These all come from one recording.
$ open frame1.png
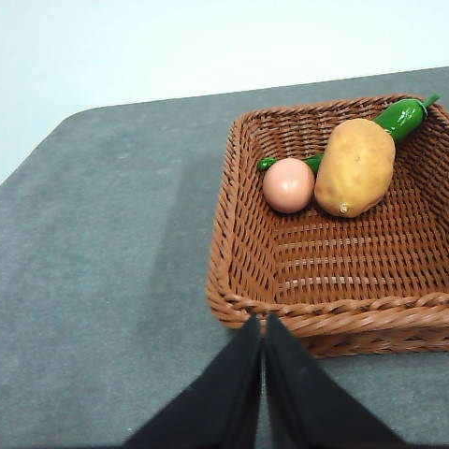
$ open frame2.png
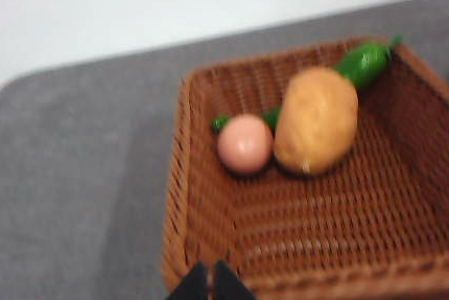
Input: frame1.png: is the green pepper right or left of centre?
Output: right
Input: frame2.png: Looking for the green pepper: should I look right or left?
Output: right
